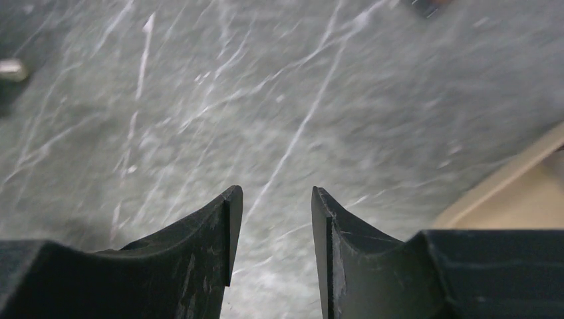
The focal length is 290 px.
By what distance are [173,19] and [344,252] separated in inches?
13.26

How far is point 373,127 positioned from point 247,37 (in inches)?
6.22

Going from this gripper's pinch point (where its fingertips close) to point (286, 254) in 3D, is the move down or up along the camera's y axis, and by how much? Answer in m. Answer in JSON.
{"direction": "down", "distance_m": 0.072}

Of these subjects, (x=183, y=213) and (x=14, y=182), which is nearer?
(x=183, y=213)

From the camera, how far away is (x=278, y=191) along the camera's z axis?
27.7 centimetres

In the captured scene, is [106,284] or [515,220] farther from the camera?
[515,220]

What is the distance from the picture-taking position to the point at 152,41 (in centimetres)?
32.0

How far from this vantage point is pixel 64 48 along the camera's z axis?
34.4 centimetres

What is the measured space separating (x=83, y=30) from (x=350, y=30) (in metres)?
0.312

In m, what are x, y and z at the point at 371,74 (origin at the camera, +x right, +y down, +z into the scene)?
(0.079, -0.079, 0.270)

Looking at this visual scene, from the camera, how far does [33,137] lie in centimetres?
34.1

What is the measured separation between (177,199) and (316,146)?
0.501 ft

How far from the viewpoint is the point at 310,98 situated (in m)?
0.279

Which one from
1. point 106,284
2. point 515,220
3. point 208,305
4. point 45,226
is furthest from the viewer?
point 45,226

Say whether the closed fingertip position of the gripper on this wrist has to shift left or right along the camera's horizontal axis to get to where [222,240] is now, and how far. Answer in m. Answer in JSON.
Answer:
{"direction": "left", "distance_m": 0.019}

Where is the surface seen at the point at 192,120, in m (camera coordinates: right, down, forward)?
(-0.099, -0.039, 0.302)

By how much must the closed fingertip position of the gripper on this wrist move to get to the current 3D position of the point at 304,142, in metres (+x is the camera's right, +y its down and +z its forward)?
(0.023, -0.034, 0.127)

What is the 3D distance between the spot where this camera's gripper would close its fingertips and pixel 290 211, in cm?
12.8

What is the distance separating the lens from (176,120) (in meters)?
0.305

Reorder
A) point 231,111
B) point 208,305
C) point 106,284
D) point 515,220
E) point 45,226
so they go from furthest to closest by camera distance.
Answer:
point 45,226
point 231,111
point 515,220
point 208,305
point 106,284

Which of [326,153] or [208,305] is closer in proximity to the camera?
[208,305]

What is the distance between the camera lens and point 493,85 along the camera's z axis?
0.816ft

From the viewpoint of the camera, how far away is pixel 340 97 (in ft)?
0.898

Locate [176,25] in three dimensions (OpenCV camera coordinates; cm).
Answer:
(-12.2, -14.6, 31.6)

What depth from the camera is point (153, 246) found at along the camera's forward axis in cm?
7.5

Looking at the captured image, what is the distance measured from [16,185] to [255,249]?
0.995 feet

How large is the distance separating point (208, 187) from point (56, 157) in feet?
0.639
